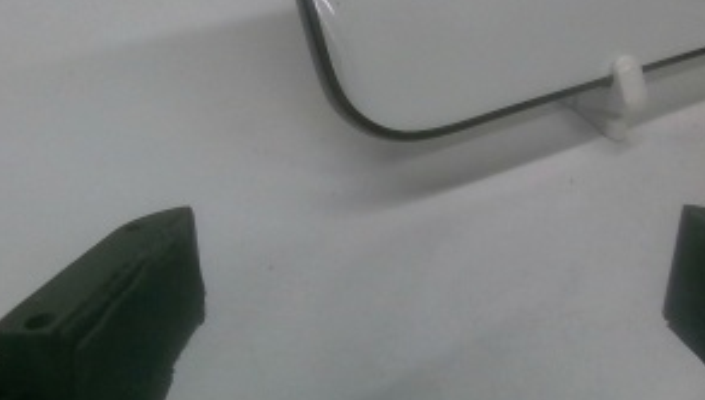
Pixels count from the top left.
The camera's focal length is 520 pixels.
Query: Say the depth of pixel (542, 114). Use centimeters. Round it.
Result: Maybe 23 centimeters.
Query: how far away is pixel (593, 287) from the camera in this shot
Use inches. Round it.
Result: 7 inches or so.
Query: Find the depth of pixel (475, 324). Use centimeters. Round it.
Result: Estimated at 17 centimeters.
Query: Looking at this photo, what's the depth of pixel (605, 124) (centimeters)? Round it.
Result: It's about 22 centimeters away.
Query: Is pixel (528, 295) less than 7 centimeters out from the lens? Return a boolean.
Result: false
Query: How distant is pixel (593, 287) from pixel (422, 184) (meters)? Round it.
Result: My estimate is 0.07 meters.
